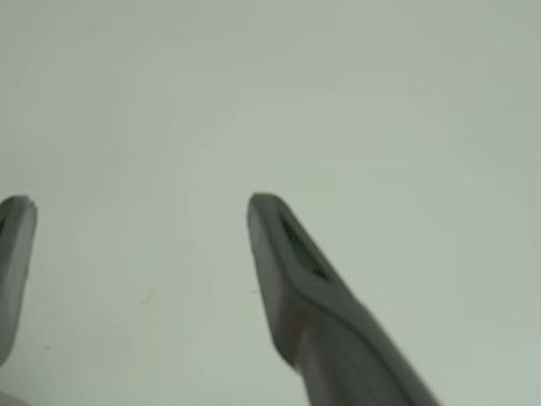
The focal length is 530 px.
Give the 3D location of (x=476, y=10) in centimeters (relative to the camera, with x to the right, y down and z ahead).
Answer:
(22.5, -21.6, 64.5)

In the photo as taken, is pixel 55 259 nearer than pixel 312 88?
No

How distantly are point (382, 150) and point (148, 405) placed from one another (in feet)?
2.039

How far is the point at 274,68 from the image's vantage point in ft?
2.125

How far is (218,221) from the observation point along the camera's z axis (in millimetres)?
762

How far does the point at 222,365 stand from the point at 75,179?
16.99 inches

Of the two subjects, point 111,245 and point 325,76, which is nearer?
point 325,76

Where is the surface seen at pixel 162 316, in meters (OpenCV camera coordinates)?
(-0.173, 0.186, 0.853)

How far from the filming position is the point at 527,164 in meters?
0.766

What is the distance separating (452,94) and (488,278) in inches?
12.17

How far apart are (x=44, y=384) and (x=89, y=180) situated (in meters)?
0.457

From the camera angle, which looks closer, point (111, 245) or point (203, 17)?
point (203, 17)

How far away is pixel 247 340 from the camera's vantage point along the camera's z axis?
90.0 centimetres

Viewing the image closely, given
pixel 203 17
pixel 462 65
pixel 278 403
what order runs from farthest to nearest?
pixel 278 403
pixel 462 65
pixel 203 17

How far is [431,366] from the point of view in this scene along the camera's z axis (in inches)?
37.95

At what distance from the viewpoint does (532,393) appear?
1.033 metres

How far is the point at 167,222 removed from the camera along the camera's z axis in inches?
29.56

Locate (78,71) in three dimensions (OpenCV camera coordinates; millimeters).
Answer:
(-232, -162, 609)

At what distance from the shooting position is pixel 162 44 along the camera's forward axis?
60.9 cm

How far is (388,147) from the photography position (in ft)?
2.396

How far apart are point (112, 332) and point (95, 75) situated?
451 millimetres

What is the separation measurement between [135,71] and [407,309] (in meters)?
0.557

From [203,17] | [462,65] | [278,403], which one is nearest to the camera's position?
[203,17]
